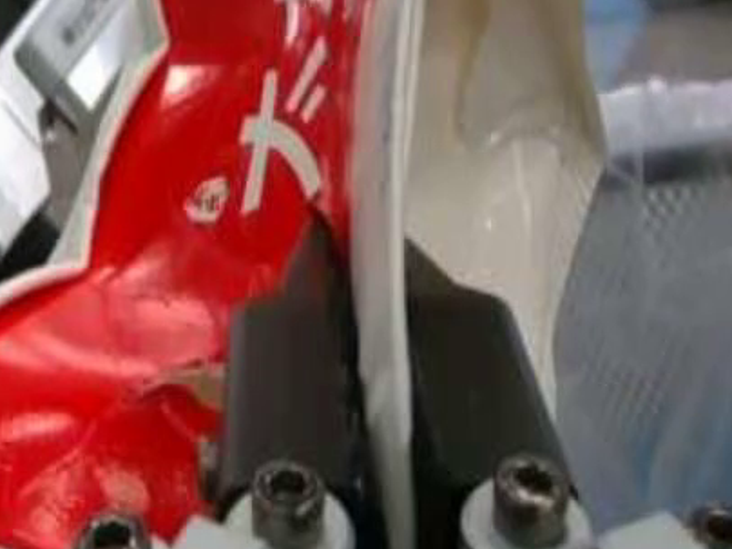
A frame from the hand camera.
From the surface at <113, 11> to the surface at <575, 100> it is 12.4 cm.
Along the camera's viewing axis, the surface at <575, 100> is 16.2 cm out.
Between the surface at <535, 198> and the surface at <28, 183>, the one closer to the camera is the surface at <535, 198>.
From the camera's viewpoint, the closer of the surface at <93, 2> and the surface at <202, 2> is the surface at <202, 2>.
Measured point to point, the surface at <28, 183> and the surface at <535, 198> are 12.3 cm apart.
The scene depth at the surface at <0, 131> is 21.3 cm.
The estimated depth of the surface at <113, 11> from the camera is 22.4 cm.
